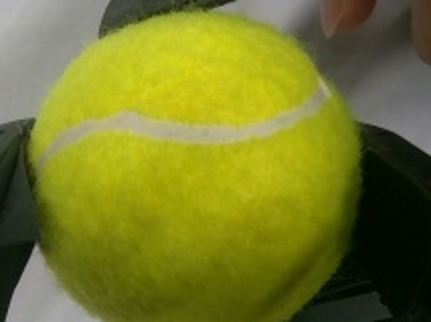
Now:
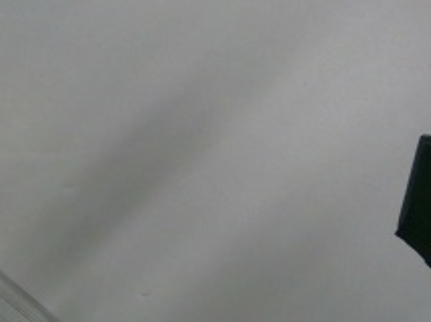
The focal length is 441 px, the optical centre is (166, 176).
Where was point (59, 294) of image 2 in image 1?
out of view
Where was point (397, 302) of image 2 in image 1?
out of view
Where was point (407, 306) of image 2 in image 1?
out of view
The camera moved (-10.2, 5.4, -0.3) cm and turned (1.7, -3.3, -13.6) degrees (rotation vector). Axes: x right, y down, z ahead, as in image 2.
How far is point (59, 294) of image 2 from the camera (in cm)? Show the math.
In image 1: out of view, so can't triangulate
Depth by eye ≈ 18.4 cm
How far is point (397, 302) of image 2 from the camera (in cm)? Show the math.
In image 1: out of view, so can't triangulate
Depth by eye ≈ 19.7 cm
